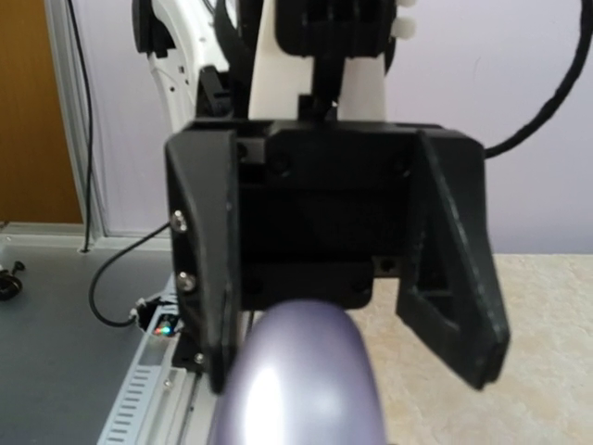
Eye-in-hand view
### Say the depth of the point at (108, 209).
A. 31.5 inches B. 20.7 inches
A. 31.5 inches

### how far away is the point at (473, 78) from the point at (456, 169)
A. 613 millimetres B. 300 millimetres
A. 613 millimetres

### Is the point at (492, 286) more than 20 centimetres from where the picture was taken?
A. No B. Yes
A. No

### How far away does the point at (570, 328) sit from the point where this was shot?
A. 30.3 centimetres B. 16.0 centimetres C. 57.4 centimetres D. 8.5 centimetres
C. 57.4 centimetres

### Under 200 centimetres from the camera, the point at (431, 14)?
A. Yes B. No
A. Yes

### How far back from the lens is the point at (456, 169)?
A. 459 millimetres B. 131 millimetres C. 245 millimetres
B. 131 millimetres

